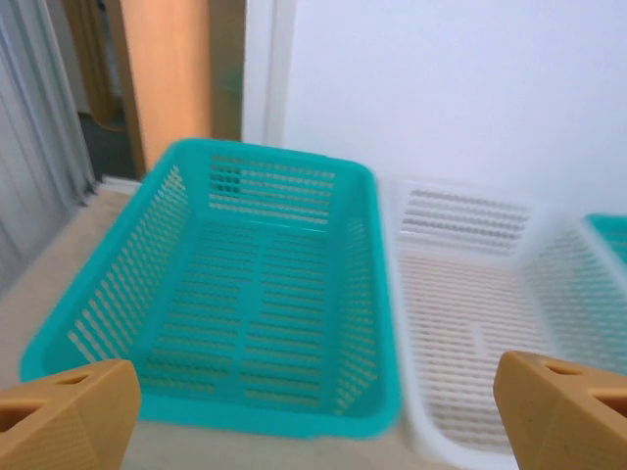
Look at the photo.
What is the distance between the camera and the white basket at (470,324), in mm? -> It's about 452 mm away.
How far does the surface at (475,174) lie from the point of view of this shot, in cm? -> About 59.8 cm from the camera.
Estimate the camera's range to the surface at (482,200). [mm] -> Around 507 mm.
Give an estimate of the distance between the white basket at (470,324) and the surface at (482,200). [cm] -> It's about 16.7 cm.
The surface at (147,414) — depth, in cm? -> It's 23.8 cm away.
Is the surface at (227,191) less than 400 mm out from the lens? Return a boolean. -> false
